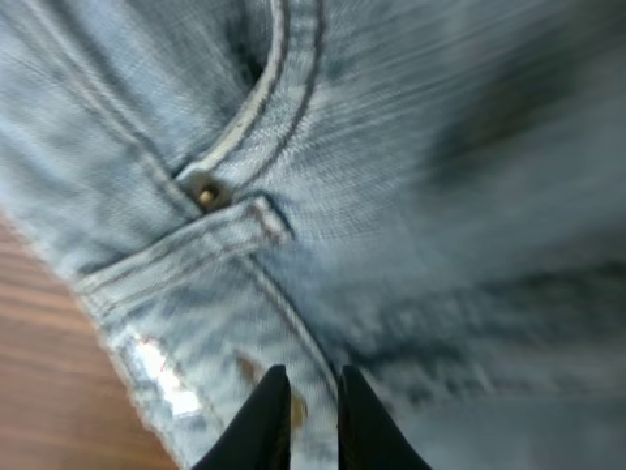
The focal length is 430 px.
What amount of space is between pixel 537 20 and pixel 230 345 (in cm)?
11.9

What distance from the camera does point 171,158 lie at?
4.22 inches

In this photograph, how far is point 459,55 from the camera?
0.092 metres

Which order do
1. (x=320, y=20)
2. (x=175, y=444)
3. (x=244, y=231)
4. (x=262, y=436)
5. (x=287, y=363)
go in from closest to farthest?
(x=262, y=436), (x=320, y=20), (x=244, y=231), (x=287, y=363), (x=175, y=444)

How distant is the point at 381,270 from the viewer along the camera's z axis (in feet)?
0.400

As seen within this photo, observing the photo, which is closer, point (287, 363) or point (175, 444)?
point (287, 363)

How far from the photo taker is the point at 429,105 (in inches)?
3.89

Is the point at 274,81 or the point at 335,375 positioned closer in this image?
the point at 274,81

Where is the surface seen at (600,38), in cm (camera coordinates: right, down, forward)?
(6.0, -4.1, 8.7)

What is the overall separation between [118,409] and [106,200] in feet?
0.291

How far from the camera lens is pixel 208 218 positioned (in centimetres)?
11.4

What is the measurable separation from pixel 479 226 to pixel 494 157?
19 millimetres

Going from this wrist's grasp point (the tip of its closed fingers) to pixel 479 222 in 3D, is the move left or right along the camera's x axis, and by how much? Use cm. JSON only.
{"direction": "right", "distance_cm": 4.4}

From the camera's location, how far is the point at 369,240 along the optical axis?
11.8cm

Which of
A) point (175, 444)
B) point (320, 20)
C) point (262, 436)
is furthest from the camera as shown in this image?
point (175, 444)

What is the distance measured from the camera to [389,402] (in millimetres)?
143

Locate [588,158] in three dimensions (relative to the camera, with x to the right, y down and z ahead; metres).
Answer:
(0.067, -0.019, 0.102)

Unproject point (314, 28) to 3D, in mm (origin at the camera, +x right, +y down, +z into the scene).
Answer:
(0, -43, 89)

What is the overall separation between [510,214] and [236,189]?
7.2 centimetres

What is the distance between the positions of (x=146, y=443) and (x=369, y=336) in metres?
0.105

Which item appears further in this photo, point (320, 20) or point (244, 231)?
point (244, 231)

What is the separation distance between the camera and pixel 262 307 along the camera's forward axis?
129mm

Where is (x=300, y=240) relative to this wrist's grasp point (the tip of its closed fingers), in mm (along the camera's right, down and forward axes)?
(-3, -32, 22)

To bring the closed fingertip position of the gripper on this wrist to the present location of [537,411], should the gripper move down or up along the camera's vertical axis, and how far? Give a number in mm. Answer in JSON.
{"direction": "down", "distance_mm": 23}

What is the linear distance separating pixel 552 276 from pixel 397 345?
49 mm

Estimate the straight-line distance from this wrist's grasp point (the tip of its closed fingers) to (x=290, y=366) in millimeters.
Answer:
46

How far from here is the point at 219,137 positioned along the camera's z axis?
104mm
